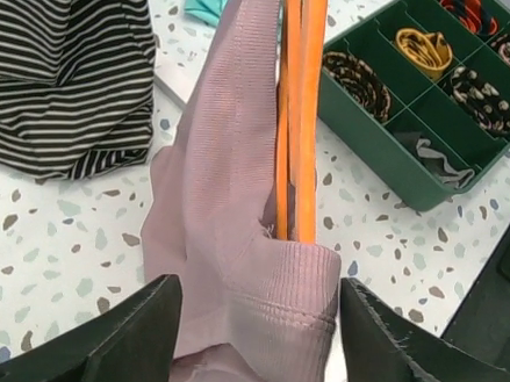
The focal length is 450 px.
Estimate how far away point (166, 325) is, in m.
0.127
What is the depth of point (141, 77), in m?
0.445
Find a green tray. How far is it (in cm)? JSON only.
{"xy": [422, 108], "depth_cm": 58.2}
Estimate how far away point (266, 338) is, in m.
0.138
